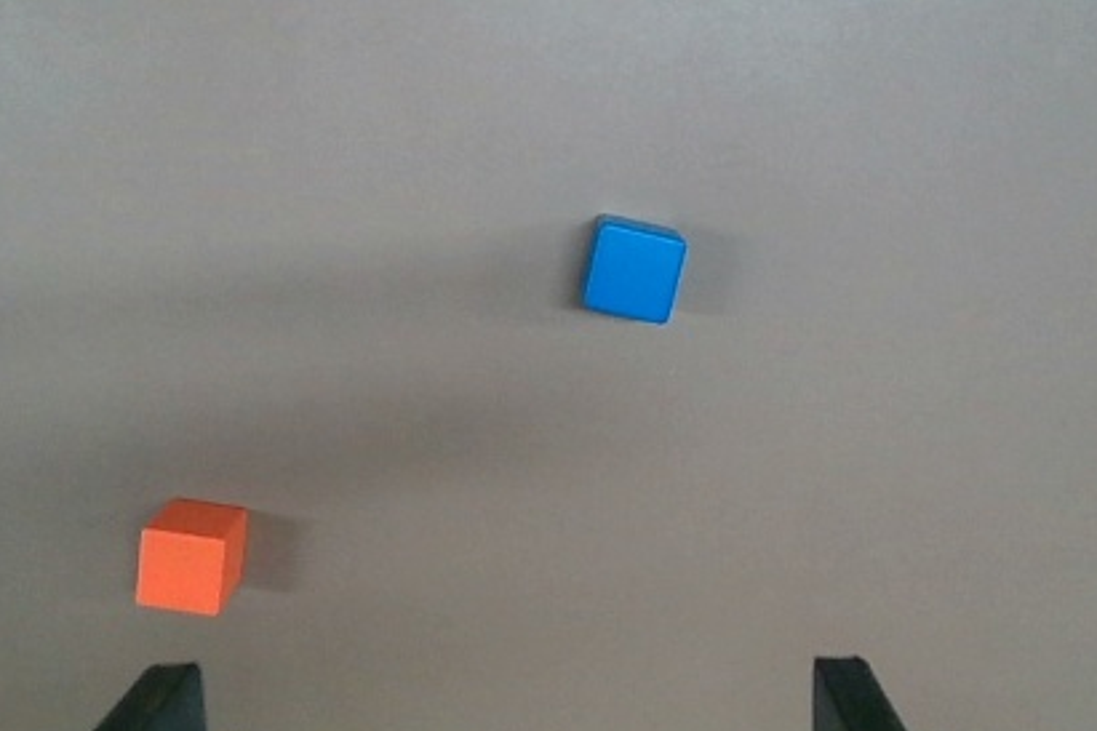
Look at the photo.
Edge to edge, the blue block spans 51mm.
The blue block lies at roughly 579mm from the camera.
